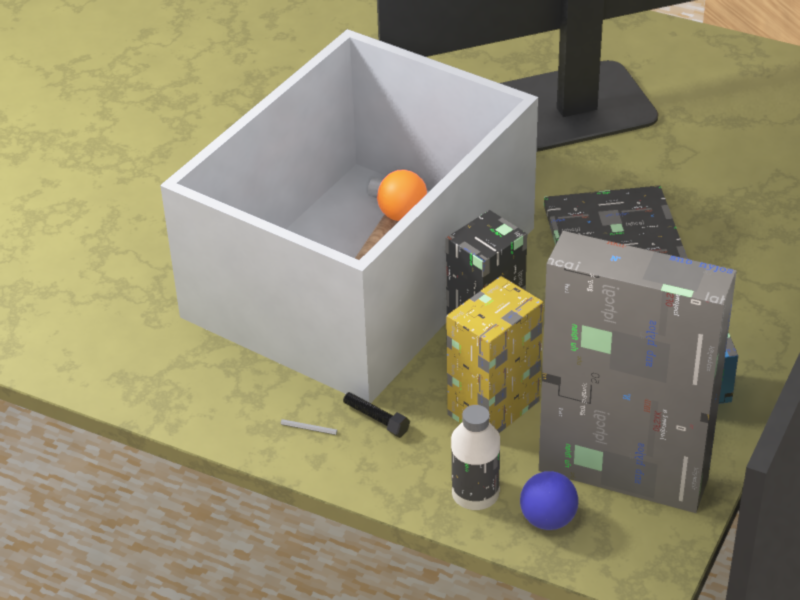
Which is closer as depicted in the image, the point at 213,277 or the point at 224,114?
the point at 213,277

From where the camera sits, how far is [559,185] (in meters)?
2.508

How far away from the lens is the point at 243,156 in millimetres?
2288

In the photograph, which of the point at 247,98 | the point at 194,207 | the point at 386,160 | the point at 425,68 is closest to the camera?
the point at 194,207

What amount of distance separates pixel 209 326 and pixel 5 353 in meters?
0.263

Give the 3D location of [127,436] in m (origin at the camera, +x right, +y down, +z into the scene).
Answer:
(-0.334, 0.168, 2.182)

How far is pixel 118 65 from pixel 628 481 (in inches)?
44.95

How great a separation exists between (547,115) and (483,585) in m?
0.850

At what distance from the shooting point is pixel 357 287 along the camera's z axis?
6.798ft

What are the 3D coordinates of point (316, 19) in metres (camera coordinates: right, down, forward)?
(-0.133, -0.447, 2.837)

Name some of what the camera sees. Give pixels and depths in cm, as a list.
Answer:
- bottle (475, 460): 200.9 cm
- bolt (380, 415): 215.9 cm

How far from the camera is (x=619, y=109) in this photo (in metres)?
2.620

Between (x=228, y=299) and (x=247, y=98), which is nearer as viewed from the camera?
(x=228, y=299)

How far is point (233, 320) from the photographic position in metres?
2.258

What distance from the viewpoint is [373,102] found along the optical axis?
2.455m

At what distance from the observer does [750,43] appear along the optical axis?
9.041ft

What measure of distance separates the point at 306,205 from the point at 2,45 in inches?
25.83

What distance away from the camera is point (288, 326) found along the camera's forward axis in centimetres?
219.7
